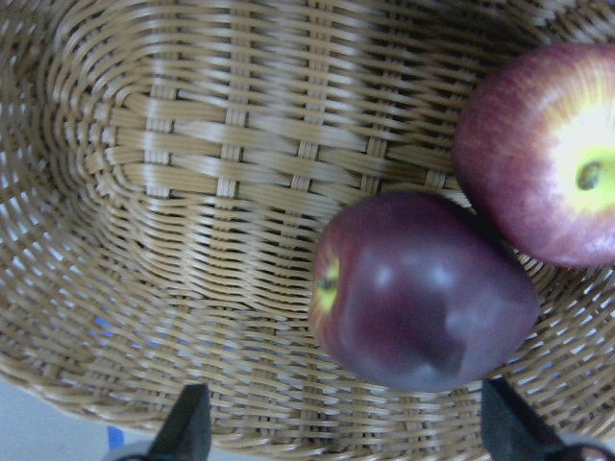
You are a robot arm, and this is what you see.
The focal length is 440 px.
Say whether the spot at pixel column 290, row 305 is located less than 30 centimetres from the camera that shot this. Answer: Yep
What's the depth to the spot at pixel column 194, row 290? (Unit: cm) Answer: Around 23.4 centimetres.
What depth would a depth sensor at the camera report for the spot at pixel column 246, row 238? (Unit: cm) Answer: It's 22.1 centimetres away.
